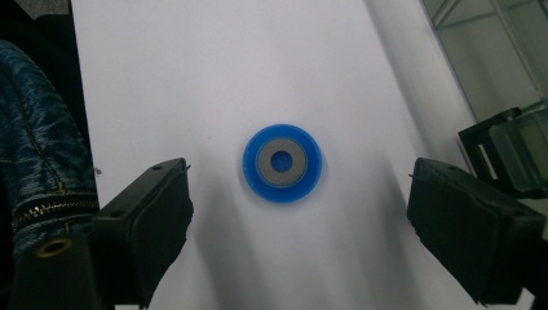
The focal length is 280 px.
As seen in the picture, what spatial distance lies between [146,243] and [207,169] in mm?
47

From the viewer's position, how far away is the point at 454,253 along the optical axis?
0.229 ft

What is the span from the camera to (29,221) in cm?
13.9

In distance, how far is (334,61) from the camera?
0.115 m

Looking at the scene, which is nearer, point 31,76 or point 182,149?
point 182,149

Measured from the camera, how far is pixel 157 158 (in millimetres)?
112

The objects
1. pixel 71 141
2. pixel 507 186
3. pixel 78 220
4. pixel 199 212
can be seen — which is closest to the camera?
pixel 507 186

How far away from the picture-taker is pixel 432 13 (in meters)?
0.112

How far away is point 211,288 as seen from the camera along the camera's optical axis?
101 millimetres

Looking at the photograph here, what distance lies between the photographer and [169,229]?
3.03 inches

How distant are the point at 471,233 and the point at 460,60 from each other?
70 mm

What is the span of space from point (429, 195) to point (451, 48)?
0.210 ft

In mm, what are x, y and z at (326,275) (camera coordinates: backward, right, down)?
(-99, 19, 43)

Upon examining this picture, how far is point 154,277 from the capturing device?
6.7cm

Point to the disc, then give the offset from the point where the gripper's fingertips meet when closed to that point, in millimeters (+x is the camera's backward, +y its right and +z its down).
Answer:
(281, 162), offset (9, -6, -6)

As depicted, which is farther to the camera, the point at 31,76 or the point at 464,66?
the point at 31,76

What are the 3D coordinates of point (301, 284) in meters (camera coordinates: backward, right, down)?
(-0.099, 0.010, 0.046)

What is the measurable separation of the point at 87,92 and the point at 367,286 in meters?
0.136
